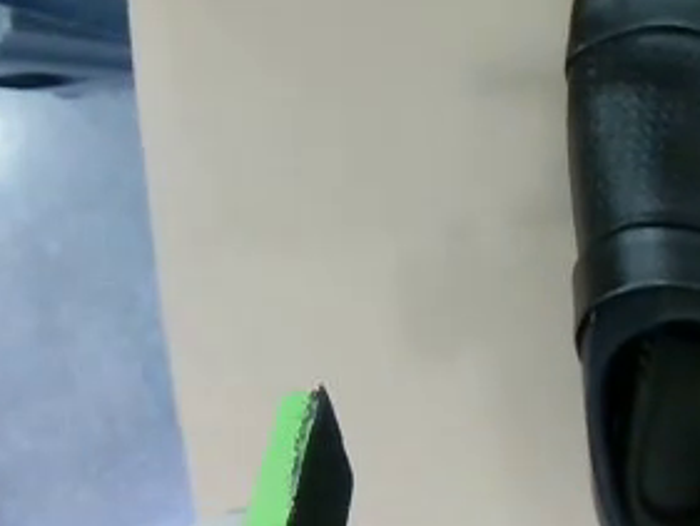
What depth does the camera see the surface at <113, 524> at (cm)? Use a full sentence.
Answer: The camera is separated from the surface at <113, 524> by 163.8 cm.
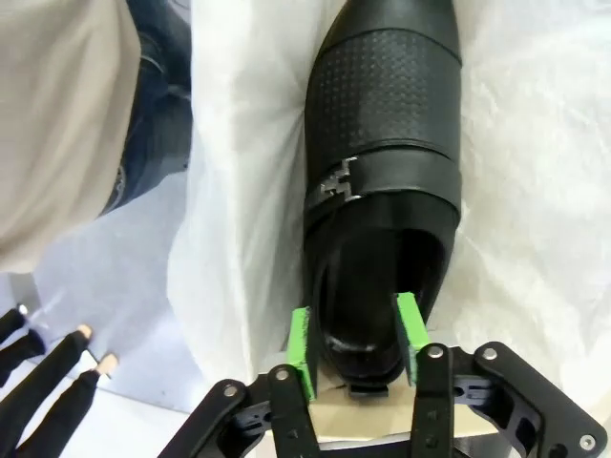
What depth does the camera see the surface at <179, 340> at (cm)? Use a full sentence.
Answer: The camera is separated from the surface at <179, 340> by 143.0 cm.
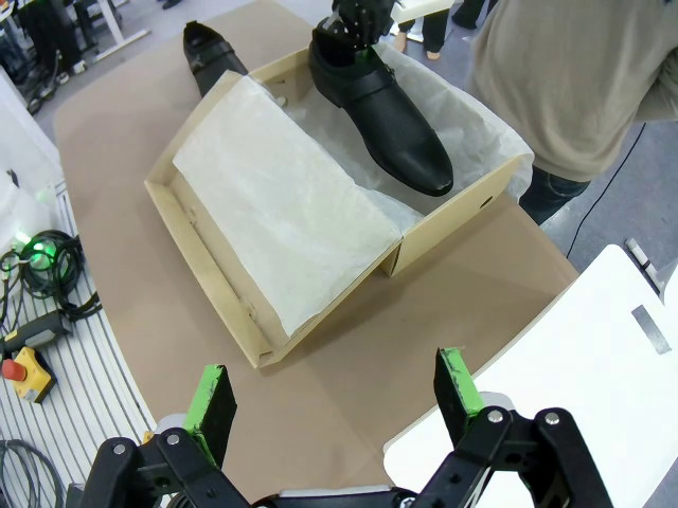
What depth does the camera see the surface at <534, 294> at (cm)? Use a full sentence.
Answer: The camera is separated from the surface at <534, 294> by 44.0 cm.
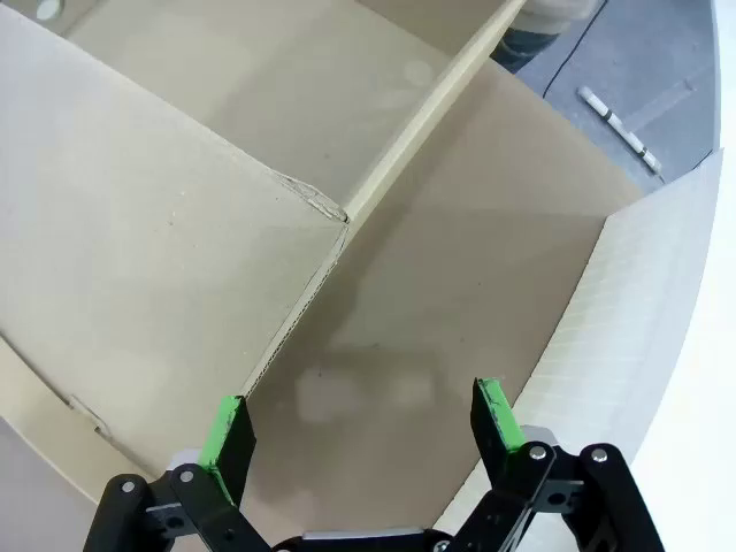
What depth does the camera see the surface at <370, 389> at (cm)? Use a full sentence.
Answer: The camera is separated from the surface at <370, 389> by 24.3 cm.
